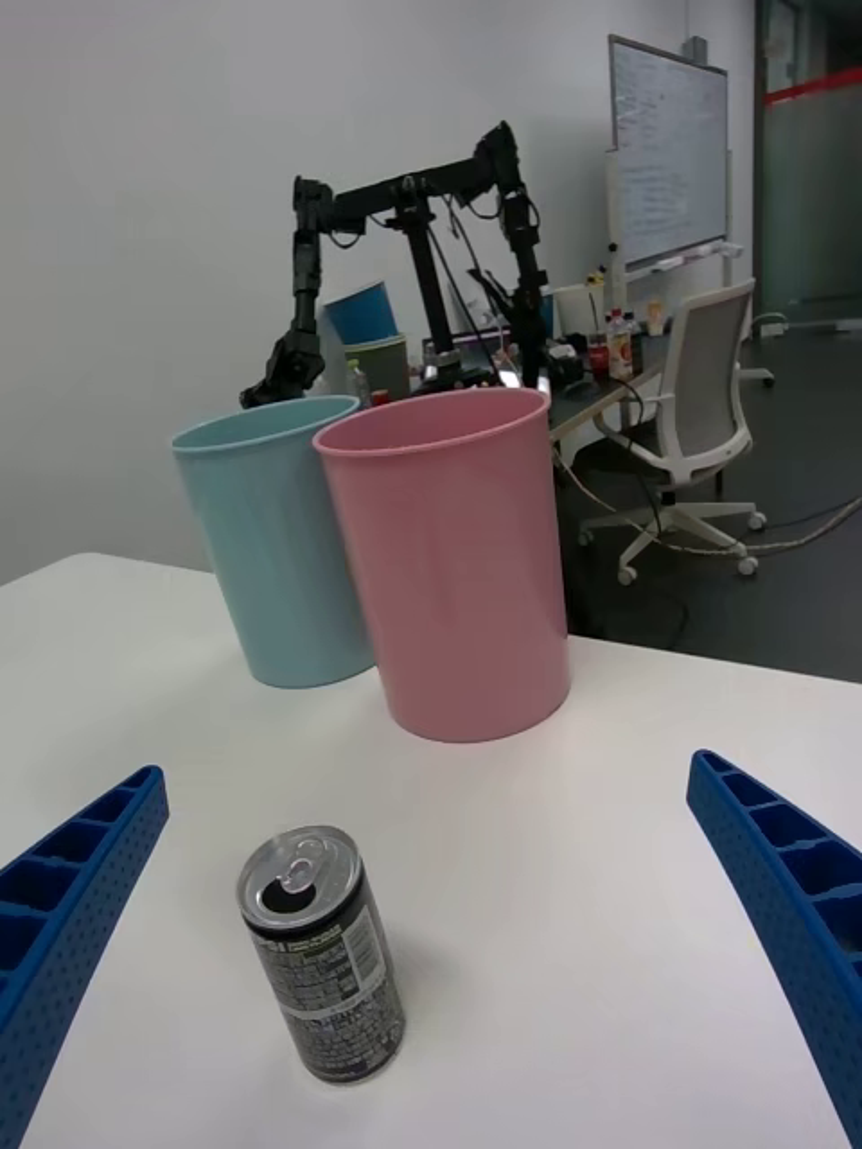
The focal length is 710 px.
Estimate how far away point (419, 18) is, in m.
2.341
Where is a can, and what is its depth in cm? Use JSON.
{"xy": [313, 916], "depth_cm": 26.9}
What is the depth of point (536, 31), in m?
2.929
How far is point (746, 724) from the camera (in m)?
0.473
